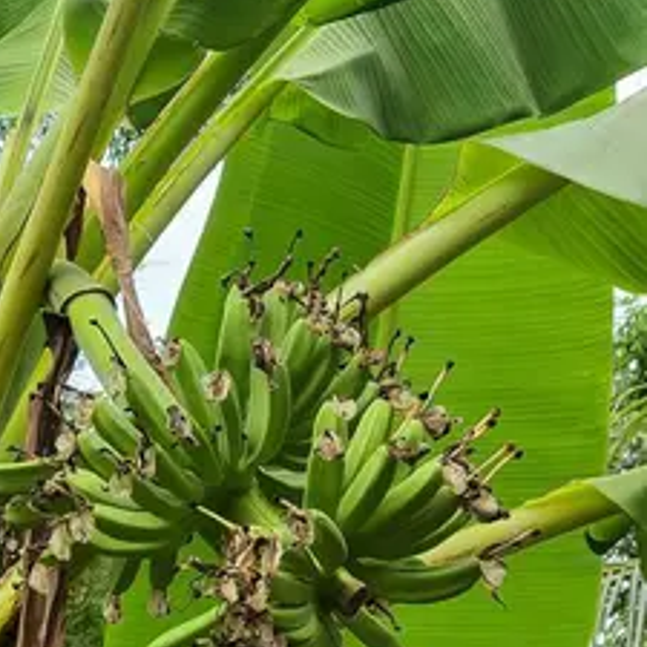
Would you say the spot at pixel (44, 245) lies more than 4 m from where the camera is?
nope
what is distance of the unripe banana at (196, 406) to the camera
Roughly is fine.
about 2.2 m
Depth of the spot at pixel (588, 366) from the viewer? Roughly is fine.
about 3.1 m
